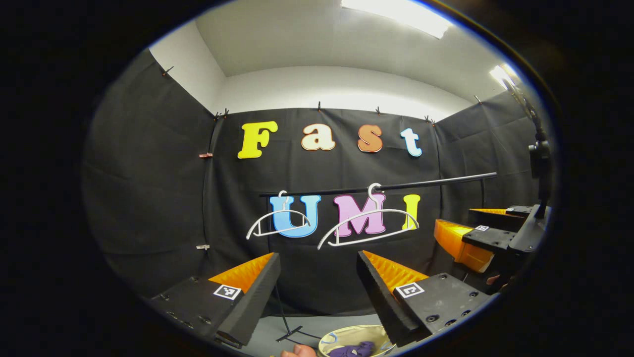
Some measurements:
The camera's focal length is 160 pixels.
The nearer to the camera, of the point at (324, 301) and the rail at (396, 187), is the rail at (396, 187).
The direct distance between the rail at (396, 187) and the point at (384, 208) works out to 63.3 cm.
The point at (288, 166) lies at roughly 103.1 cm from the camera.
